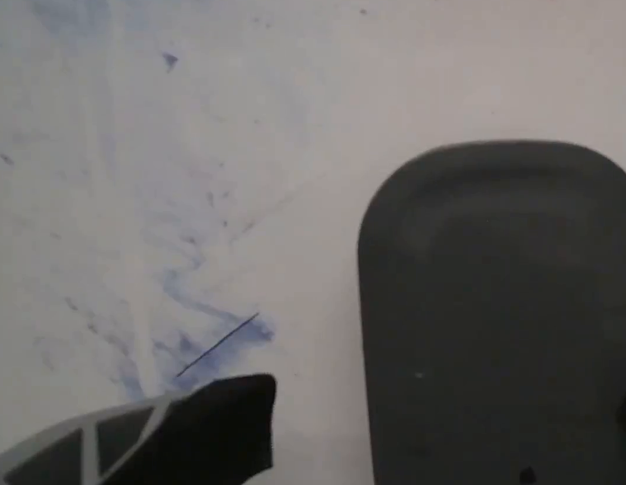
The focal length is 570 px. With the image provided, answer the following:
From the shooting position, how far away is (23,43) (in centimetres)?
13.6

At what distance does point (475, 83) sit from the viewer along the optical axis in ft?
0.386

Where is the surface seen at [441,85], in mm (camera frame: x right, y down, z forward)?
(26, -34, 119)

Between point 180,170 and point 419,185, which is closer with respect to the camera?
point 419,185

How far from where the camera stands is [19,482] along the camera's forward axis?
76 millimetres

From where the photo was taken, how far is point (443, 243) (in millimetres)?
105

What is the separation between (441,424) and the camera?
0.112 metres

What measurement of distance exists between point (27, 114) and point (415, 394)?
109 millimetres

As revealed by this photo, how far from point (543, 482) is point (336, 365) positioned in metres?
0.055

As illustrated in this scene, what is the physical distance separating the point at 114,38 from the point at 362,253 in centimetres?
7.4

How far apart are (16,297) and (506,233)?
12.3 centimetres

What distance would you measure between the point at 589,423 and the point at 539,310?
0.028 m

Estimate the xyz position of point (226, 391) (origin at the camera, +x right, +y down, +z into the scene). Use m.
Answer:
(-0.016, 0.027, 0.107)

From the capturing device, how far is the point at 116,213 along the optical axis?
142 millimetres

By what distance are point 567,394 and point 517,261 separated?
30 millimetres

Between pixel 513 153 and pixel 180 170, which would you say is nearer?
pixel 513 153

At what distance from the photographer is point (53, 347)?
15.5 centimetres

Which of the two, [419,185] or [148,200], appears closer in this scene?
[419,185]

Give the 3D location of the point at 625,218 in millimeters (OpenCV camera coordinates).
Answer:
(58, -4, 98)

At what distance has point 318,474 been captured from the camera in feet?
0.492

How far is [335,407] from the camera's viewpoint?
144 millimetres

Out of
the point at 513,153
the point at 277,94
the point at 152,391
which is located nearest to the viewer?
the point at 513,153

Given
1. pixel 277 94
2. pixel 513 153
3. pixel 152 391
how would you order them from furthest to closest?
pixel 152 391 → pixel 277 94 → pixel 513 153
